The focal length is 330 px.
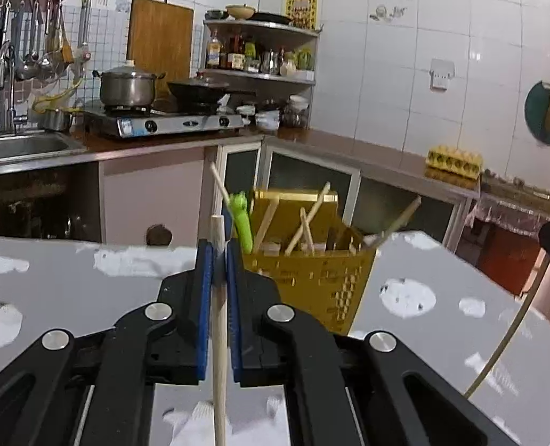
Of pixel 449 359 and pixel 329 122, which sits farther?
pixel 329 122

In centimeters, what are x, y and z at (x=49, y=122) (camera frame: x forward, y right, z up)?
(114.0, -97.2, 41.2)

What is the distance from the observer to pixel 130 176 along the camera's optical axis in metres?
1.16

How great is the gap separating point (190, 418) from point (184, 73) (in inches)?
74.61

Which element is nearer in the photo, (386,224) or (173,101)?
(386,224)

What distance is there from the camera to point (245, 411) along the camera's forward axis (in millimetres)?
285

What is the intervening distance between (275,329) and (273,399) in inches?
10.89

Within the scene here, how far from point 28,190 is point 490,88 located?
2.21 meters

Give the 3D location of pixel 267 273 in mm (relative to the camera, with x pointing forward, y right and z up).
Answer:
(329, -6, -50)

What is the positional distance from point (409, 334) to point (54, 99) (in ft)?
5.13

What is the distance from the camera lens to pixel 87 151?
3.137 ft

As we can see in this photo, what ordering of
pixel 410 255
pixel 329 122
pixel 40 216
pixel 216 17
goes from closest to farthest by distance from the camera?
pixel 410 255 → pixel 40 216 → pixel 216 17 → pixel 329 122

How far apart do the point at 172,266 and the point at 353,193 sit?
1163 millimetres

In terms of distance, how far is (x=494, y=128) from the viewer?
1.50 metres

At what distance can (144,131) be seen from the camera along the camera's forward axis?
3.796 ft

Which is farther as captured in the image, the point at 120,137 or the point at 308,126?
the point at 308,126

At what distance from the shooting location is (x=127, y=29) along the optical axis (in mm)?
1369

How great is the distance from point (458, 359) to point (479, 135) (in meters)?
1.63

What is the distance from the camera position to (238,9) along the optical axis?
164.4 cm

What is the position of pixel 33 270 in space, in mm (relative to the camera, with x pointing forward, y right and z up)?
(378, -338, -83)

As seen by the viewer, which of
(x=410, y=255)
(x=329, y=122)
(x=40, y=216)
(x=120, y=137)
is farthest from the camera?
(x=329, y=122)

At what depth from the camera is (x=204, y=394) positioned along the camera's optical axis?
29.6cm

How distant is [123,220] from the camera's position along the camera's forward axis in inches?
47.55
